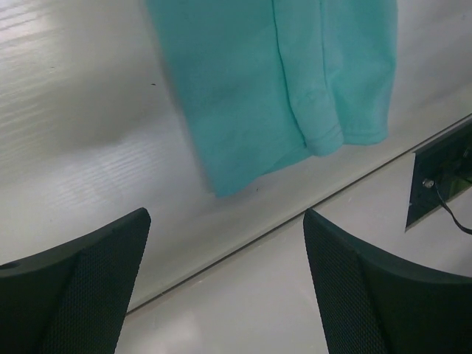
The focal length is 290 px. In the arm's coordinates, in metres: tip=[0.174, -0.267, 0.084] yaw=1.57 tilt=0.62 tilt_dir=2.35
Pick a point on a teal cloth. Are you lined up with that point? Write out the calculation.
Teal cloth: at (282, 81)
Where the gripper would land if it went straight down: (181, 161)
Gap right in the picture ~ 0.079 m
Gap up in the picture ~ 0.052 m
Picture right, in the arm's axes = (cos(yaw), sin(yaw)) = (cos(1.57), sin(1.57)) = (0.001, 1.000)
Picture up, in the arm's axes = (-sin(yaw), cos(yaw)) = (-1.000, 0.001)
Move = gap right * picture right + gap up * picture up = 0.079 * (0.001, 1.000) + 0.052 * (-1.000, 0.001) = (-0.052, 0.079) m
Target = tip + move = (0.174, -0.267) + (-0.052, 0.079) = (0.122, -0.188) m
Distance to move = sqrt((-0.052)**2 + 0.079**2) = 0.095 m
Lined up (within 0.02 m)? 0.095 >= 0.02, so no
